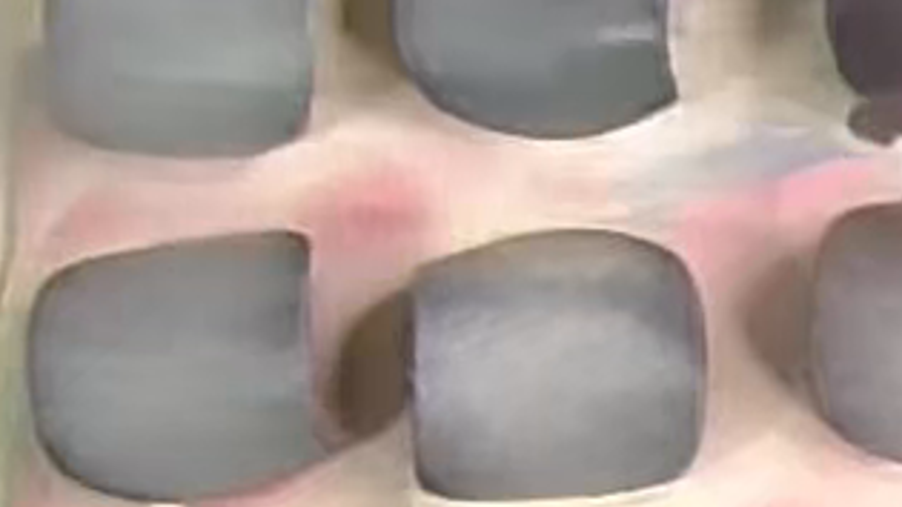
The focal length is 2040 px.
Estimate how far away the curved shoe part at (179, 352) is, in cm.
67.0
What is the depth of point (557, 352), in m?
0.632
